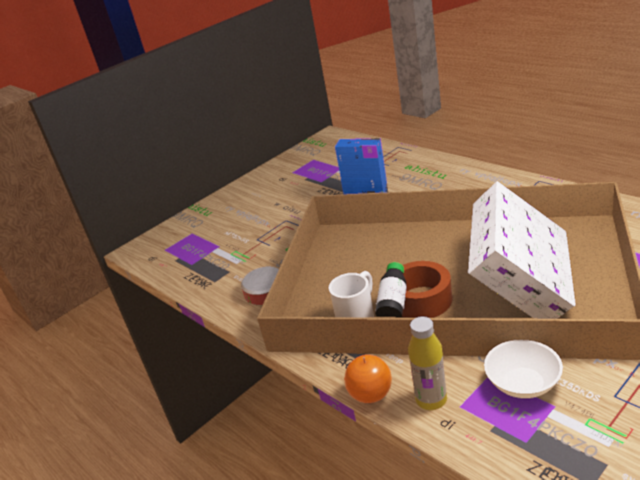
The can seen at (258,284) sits 126.9cm from the camera.
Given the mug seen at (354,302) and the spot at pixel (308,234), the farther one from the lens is the spot at pixel (308,234).
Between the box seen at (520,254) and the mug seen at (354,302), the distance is 27.6cm.
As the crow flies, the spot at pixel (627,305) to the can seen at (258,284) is 64.0cm.
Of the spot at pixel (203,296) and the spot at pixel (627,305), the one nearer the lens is the spot at pixel (627,305).
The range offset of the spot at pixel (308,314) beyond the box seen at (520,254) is 16.4cm.
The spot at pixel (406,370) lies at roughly 106.1cm from the camera.
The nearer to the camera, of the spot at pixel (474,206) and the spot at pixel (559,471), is the spot at pixel (559,471).
